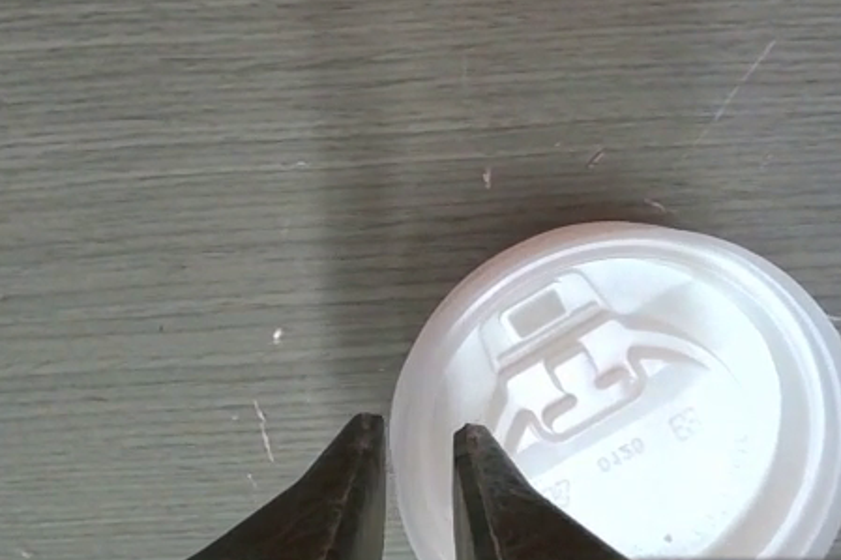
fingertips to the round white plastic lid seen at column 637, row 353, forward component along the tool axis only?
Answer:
0.9 in
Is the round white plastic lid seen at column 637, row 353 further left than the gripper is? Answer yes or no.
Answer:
no
